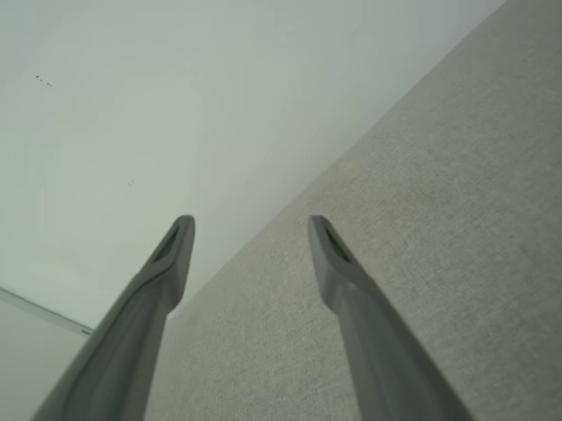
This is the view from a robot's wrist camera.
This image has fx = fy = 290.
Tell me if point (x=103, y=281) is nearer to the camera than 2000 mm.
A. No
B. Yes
B
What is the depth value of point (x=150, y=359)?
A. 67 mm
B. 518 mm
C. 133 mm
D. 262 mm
A
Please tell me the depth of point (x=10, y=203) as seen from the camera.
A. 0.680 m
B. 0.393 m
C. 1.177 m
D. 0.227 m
A
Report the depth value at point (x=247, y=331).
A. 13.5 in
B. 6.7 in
A
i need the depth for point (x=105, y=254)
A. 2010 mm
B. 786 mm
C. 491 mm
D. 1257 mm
B
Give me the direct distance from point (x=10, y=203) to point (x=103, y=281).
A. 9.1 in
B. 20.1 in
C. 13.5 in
C
